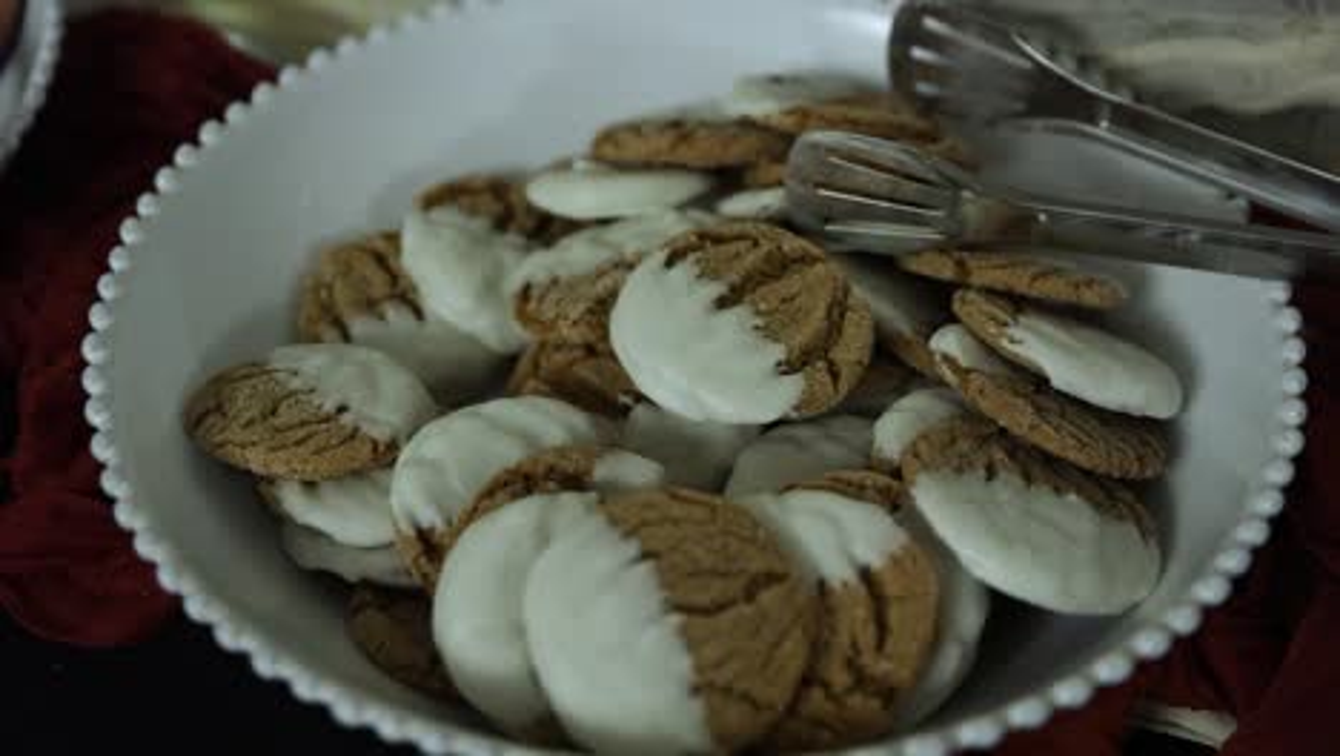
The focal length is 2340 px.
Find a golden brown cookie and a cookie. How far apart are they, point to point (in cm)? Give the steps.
Golden brown cookie: at (1017, 276), depth: about 51.9 cm
Cookie: at (743, 327), depth: about 51.6 cm
Offset across the image: about 6.2 cm
Depth offset = 51.9 - 51.6 = 0.3 cm
Total distance = sqrt(offset across the image^2 + depth offset^2) = sqrt(6.2^2 + 0.3^2) = 6.2 cm
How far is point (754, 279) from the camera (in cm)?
52.7
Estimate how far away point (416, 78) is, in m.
0.616
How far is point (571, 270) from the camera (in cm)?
55.7
